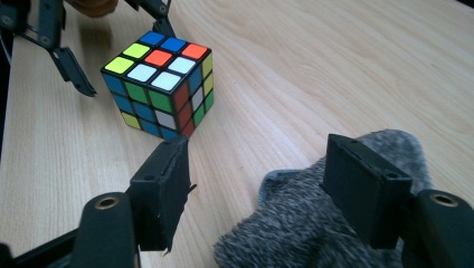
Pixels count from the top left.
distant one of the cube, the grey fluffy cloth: The cube
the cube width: 8.7 cm
